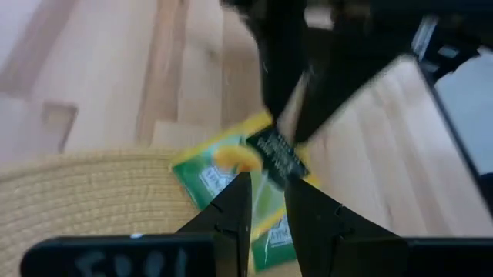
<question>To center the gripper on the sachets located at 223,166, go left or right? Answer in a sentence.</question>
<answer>To line up with the sachets located at 223,166, the gripper must shift left.</answer>
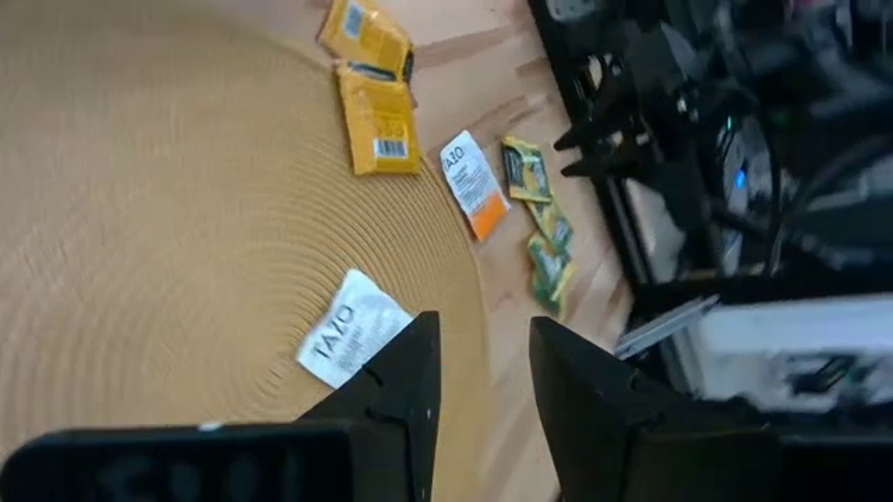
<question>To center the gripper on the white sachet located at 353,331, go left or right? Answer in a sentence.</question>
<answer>To line up with the white sachet located at 353,331, the gripper must shift left.</answer>
